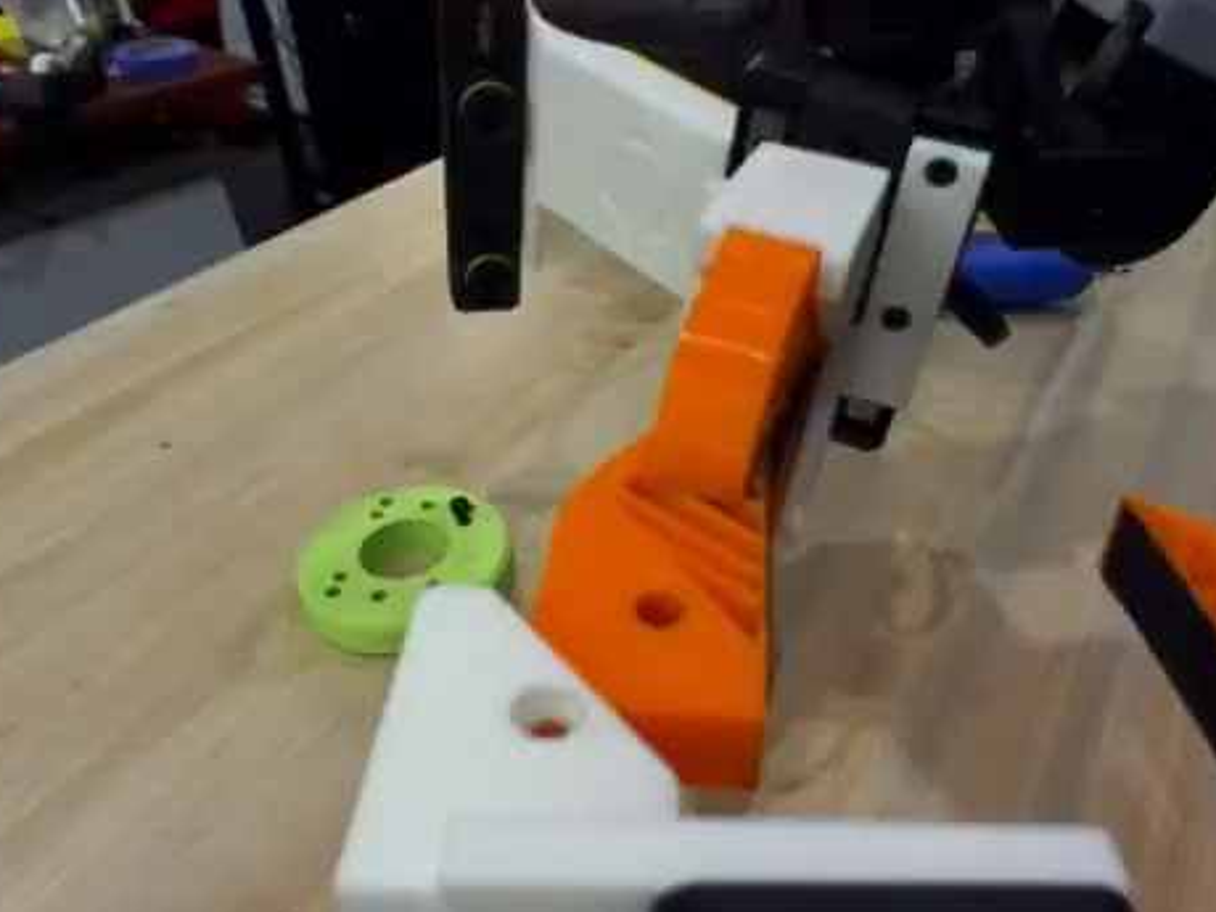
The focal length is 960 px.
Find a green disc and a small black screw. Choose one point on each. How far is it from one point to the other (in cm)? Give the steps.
Green disc: pixel (411, 540), depth ~ 42.8 cm
Small black screw: pixel (939, 170), depth ~ 22.6 cm
Offset across the image ~ 20.4 cm
Depth offset = 42.8 - 22.6 = 20.2 cm
Total distance = sqrt(offset across the image**2 + depth offset**2) = sqrt(20.4**2 + 20.2**2) = 28.7 cm
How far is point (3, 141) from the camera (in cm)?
124.9
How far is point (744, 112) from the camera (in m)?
0.244
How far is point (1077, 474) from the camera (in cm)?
47.5
